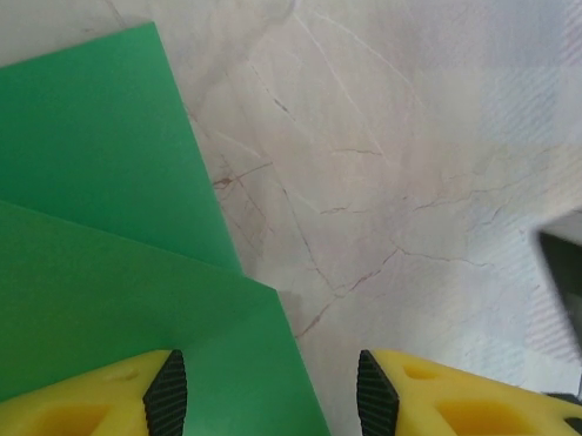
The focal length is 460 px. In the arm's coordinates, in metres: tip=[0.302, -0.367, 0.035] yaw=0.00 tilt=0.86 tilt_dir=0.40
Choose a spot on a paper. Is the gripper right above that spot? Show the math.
Paper: at (49, 267)
Where the gripper would land: (229, 353)
Gap right in the picture ≈ -0.035 m
Gap up in the picture ≈ 0.028 m
Picture right, in the arm's axes = (cos(yaw), sin(yaw)) = (cos(0.00), sin(0.00)) = (1.000, 0.000)
Picture up, in the arm's axes = (-sin(yaw), cos(yaw)) = (0.000, 1.000)
Move = gap right × picture right + gap up × picture up = -0.035 × (1.000, 0.000) + 0.028 × (0.000, 1.000) = (-0.035, 0.028) m
Goal = tip + move = (0.302, -0.367) + (-0.035, 0.028) = (0.267, -0.339) m
Distance to move = √((-0.035)² + 0.028²) = 0.045 m
Lined up (within 0.02 m)? 0.045 ≥ 0.02, so no
